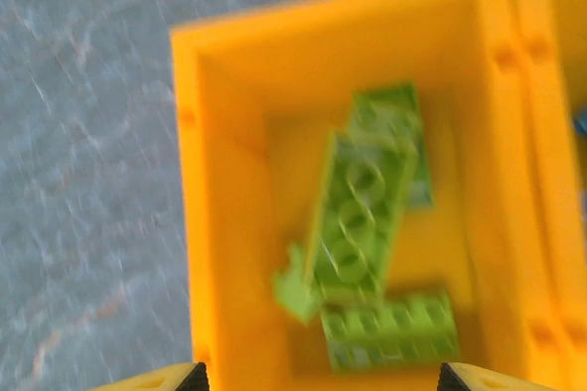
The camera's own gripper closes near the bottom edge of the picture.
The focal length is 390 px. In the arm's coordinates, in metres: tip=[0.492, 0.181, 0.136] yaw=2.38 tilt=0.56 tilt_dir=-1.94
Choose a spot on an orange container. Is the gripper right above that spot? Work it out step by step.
Orange container: at (268, 78)
Where the gripper would land: (370, 318)
Offset right in the image: about -0.038 m
Offset up in the image: about 0.107 m
Image right, in the arm's axes = (cos(yaw), sin(yaw)) = (cos(2.38), sin(2.38)) = (-0.724, 0.690)
Image up, in the arm's axes = (-sin(yaw), cos(yaw)) = (-0.690, -0.724)
Move = offset right * image right + offset up * image up = -0.038 * (-0.724, 0.690) + 0.107 * (-0.690, -0.724) = (-0.046, -0.104) m
Target = tip + move = (0.492, 0.181) + (-0.046, -0.104) = (0.446, 0.077) m
Length of the move = sqrt((-0.046)^2 + (-0.104)^2) = 0.114 m
Lined up (within 0.02 m)? 0.114 >= 0.02, so no
